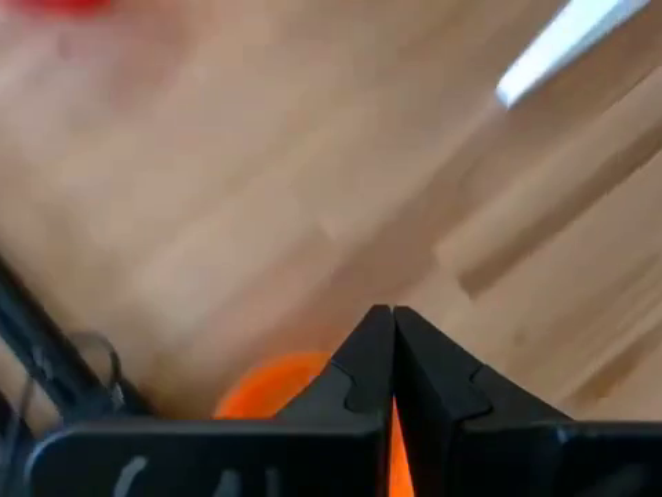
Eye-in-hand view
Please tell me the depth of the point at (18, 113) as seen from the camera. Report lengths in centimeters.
30cm
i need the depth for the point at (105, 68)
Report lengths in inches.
12in
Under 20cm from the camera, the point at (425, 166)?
no
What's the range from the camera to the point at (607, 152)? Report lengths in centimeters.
31cm
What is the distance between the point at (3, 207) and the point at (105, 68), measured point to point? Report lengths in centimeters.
11cm
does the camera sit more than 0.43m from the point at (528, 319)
no
